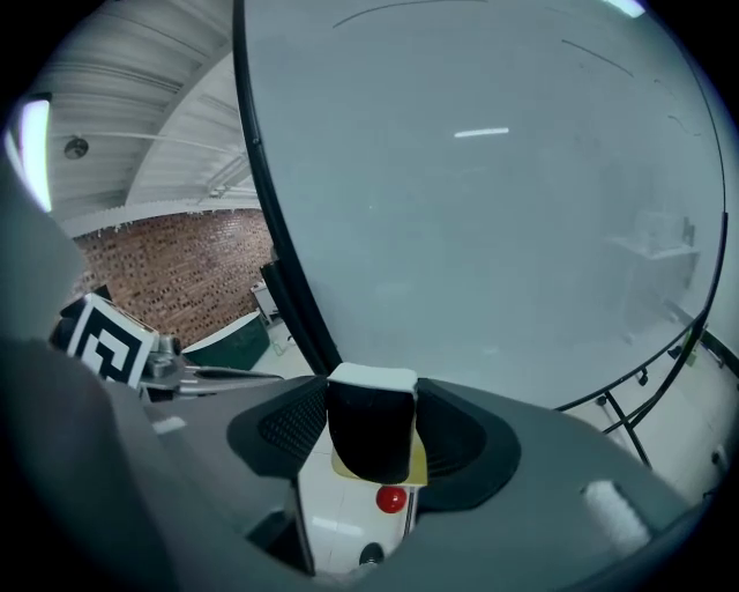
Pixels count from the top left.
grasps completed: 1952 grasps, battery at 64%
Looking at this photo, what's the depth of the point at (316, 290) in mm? About 162 mm
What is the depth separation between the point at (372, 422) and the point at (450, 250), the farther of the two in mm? About 41 mm
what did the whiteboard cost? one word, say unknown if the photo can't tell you Unknown
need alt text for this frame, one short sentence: A gripper holds a dark object with a white top in front of a large whiteboard.
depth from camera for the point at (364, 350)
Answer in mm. About 182 mm
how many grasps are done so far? 1952 grasps
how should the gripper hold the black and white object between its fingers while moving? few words Firm, steady grip; move slowly.
